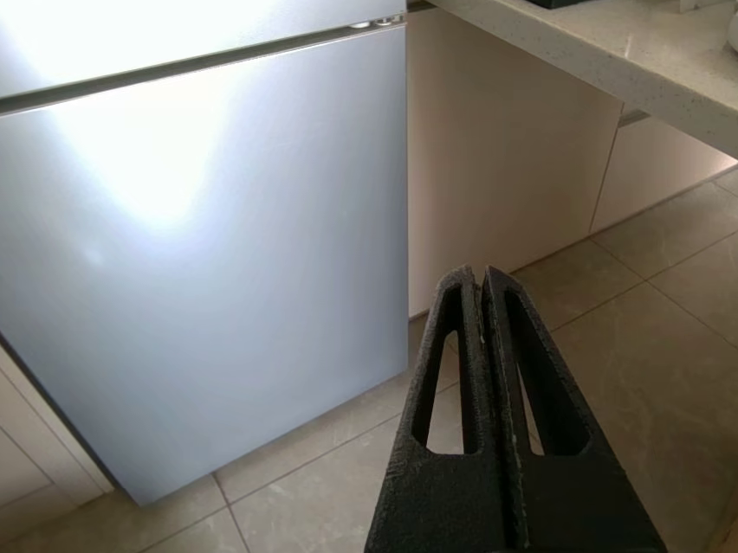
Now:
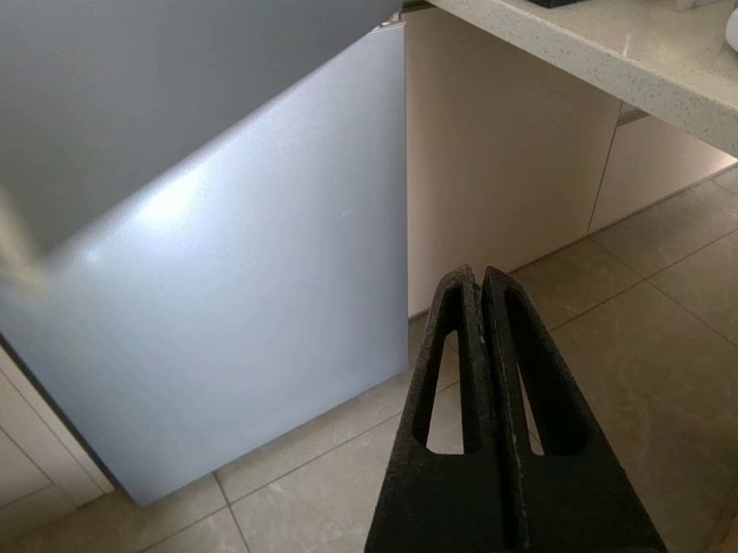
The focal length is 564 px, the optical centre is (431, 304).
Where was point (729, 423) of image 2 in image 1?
[730, 425]
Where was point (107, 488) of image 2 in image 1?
[107, 488]
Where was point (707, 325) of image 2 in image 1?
[708, 327]
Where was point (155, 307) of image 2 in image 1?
[155, 307]
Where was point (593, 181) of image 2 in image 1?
[594, 182]
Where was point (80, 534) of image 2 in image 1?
[79, 534]
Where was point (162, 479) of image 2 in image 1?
[161, 479]
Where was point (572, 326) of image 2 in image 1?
[573, 327]
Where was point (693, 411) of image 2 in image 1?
[693, 413]
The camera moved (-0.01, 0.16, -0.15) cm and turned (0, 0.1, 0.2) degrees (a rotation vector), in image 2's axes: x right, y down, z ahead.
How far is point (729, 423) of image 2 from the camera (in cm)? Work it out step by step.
Same point in image 1: (730, 425)
Lens distortion: small
Without the rotation = (730, 425) rotated by (0, -0.1, -0.2) degrees = (729, 424)
Parallax in y = 424 - 423 = 1 px, too small to triangulate
Depth: about 121.5 cm
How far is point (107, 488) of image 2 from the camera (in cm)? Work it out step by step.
Same point in image 1: (107, 488)
Lens distortion: small
Without the rotation = (107, 488) rotated by (0, -0.1, -0.2) degrees = (106, 489)
Parallax in x = 106 - 107 = -1 px, too small to triangulate
Depth: about 106.1 cm
